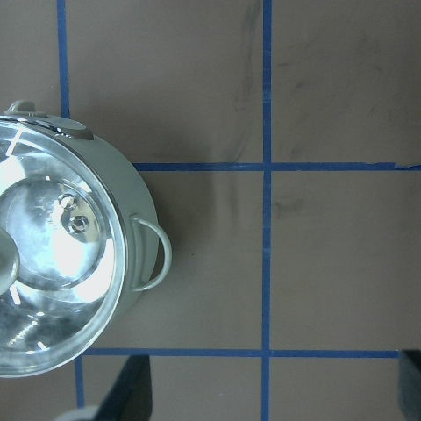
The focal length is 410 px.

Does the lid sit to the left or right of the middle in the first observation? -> left
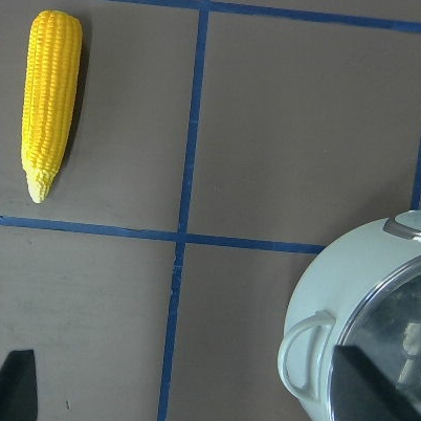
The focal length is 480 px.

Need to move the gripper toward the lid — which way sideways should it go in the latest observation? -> right
